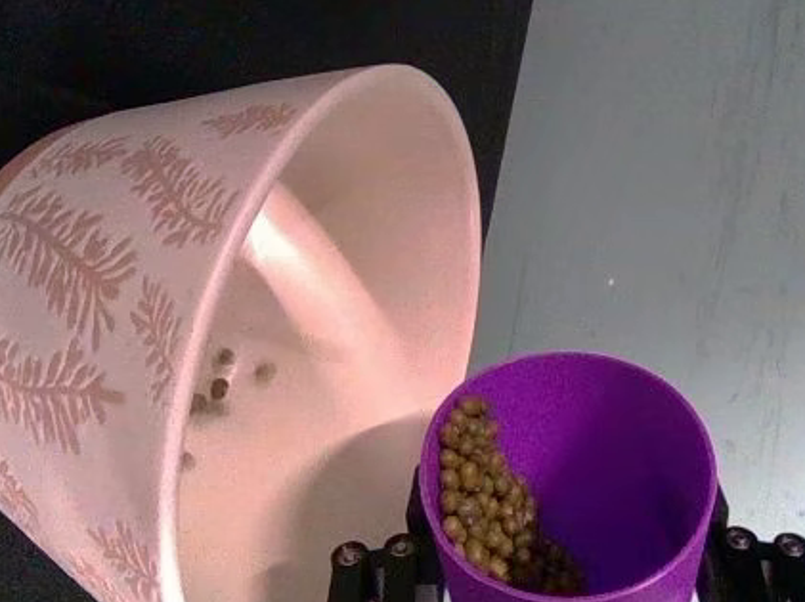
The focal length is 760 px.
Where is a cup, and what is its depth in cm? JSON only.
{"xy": [199, 310], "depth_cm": 11.5}
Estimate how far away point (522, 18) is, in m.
0.477
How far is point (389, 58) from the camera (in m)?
0.323
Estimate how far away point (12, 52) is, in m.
0.165
